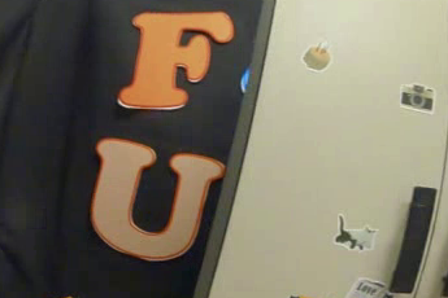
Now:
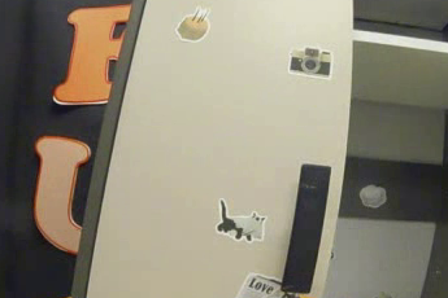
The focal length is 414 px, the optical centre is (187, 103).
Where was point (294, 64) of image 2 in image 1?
[404, 98]
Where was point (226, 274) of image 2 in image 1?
[339, 278]
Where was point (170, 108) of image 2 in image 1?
[298, 131]
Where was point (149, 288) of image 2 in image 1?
[267, 296]
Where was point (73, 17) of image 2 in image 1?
[139, 20]
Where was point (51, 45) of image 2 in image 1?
[114, 47]
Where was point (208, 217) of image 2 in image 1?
[327, 229]
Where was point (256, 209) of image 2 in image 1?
[368, 223]
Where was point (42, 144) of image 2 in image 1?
[103, 146]
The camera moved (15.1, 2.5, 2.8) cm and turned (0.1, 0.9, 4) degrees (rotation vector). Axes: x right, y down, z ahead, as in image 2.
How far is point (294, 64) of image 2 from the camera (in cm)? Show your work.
Same point in image 1: (404, 98)
Lens distortion: too large to triangulate
Depth by eye: about 46.7 cm
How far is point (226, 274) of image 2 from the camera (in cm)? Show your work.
Same point in image 1: (339, 278)
Lens distortion: too large to triangulate
Depth by eye: about 41.3 cm
